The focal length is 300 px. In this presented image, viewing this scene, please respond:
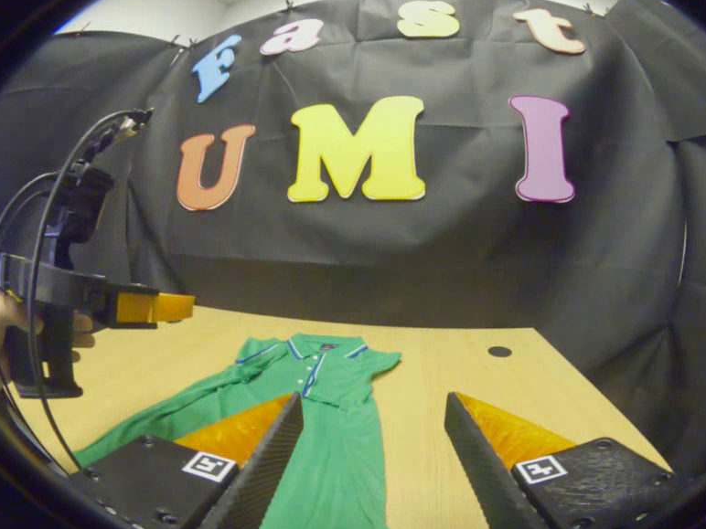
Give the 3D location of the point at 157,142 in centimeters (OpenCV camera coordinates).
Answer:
(-74.0, -51.5, 80.8)

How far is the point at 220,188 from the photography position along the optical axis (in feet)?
2.560

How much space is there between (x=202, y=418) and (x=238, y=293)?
51.2cm

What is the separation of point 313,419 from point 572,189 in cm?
73.7

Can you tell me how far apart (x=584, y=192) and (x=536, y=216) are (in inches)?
6.24

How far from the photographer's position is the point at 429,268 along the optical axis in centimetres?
66.7

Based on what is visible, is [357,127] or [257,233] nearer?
[357,127]

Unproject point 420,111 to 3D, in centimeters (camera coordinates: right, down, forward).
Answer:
(15.7, -43.4, 61.7)

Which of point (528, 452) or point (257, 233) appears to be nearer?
point (528, 452)

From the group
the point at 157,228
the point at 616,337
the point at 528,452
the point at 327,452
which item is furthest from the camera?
the point at 157,228

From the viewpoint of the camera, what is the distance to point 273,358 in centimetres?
54.0

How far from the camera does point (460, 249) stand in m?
0.635

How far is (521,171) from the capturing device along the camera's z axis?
54.6 cm

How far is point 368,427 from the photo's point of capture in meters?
0.352

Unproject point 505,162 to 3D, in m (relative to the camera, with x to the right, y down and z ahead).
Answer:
(0.337, -0.266, 0.556)

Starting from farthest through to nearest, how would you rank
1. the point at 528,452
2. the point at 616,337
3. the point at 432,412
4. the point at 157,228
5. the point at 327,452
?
the point at 157,228
the point at 616,337
the point at 432,412
the point at 327,452
the point at 528,452

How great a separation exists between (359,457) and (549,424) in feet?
0.930

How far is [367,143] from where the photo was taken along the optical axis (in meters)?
0.666

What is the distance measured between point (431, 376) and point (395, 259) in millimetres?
316

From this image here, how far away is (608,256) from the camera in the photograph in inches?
19.89

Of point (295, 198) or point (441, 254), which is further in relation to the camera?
point (295, 198)

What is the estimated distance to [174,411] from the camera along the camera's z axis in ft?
1.122

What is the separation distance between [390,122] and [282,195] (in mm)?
352
